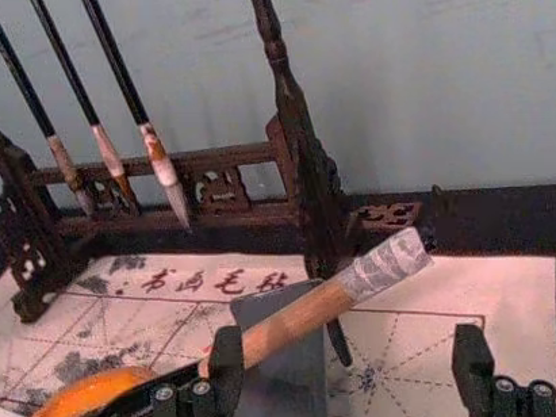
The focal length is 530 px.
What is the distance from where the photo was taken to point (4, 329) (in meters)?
0.452

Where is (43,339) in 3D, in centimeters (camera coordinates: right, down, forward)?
(-17.5, 9.8, 42.3)

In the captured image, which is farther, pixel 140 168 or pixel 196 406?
pixel 140 168

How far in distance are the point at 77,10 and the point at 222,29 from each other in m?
0.144

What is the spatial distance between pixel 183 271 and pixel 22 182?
14.2cm

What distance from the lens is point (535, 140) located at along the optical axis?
37.6 centimetres

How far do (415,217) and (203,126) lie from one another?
0.215 metres

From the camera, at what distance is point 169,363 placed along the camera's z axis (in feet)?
1.158

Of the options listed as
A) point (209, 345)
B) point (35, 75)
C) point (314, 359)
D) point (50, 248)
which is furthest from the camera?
point (35, 75)

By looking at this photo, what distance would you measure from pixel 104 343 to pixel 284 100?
0.719 ft

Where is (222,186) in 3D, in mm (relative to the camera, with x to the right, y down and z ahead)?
(-37, -16, 366)

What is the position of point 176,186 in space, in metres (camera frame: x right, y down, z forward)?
(-0.067, -0.015, 0.364)

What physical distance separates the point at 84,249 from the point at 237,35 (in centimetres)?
23.2

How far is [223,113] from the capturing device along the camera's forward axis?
479 millimetres

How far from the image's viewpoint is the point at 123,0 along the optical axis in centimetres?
45.3

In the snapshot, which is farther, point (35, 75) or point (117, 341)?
point (35, 75)

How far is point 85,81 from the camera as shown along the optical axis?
1.711ft

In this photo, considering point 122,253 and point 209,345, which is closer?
point 209,345

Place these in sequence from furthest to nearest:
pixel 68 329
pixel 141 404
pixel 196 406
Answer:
1. pixel 68 329
2. pixel 141 404
3. pixel 196 406

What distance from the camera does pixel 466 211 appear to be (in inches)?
15.34

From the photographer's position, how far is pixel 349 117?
429mm

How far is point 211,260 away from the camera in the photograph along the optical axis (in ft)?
1.441

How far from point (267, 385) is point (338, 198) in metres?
0.173
